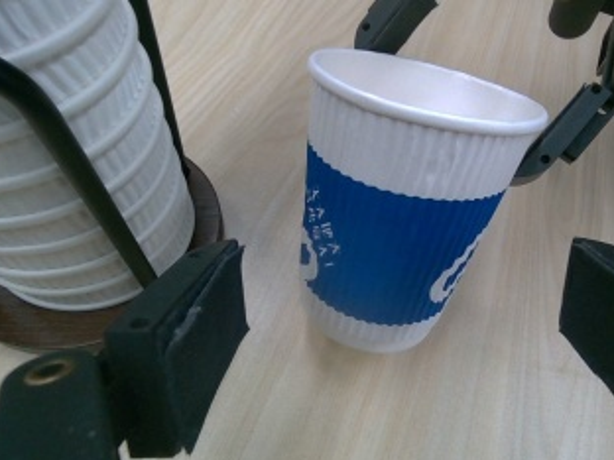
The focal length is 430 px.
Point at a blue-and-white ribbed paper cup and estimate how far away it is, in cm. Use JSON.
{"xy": [424, 132], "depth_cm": 11.2}
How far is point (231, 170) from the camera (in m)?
0.23
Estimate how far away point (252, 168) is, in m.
0.23
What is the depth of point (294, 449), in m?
0.16
